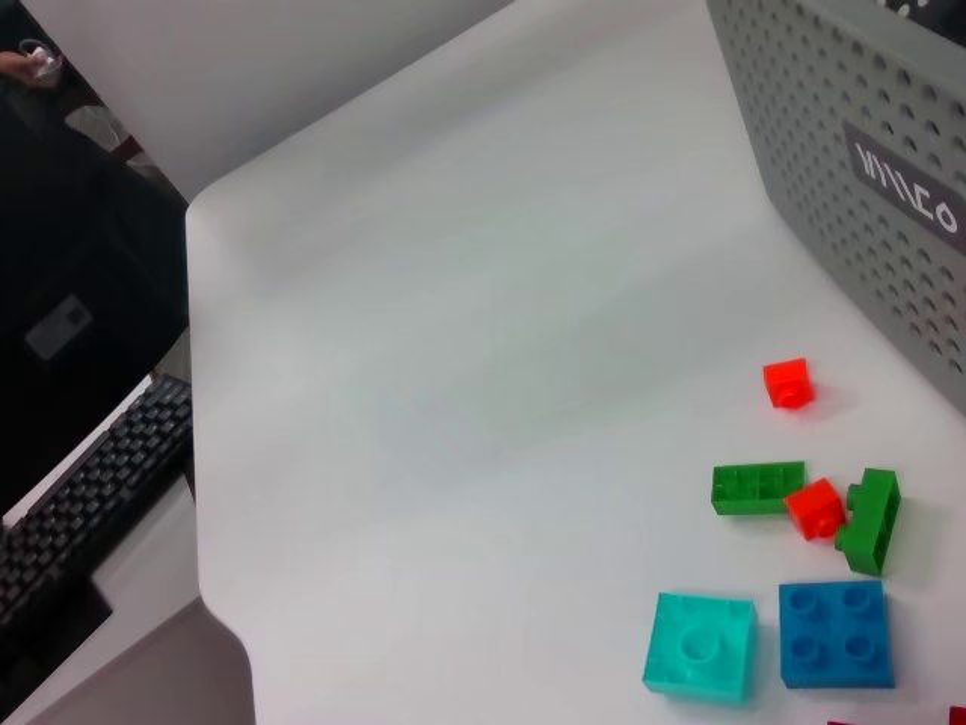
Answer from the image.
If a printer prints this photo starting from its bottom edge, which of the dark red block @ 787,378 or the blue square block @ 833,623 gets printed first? the blue square block
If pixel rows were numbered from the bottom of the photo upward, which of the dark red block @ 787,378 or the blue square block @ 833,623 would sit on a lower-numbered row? the blue square block
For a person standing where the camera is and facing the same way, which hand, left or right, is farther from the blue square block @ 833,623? left
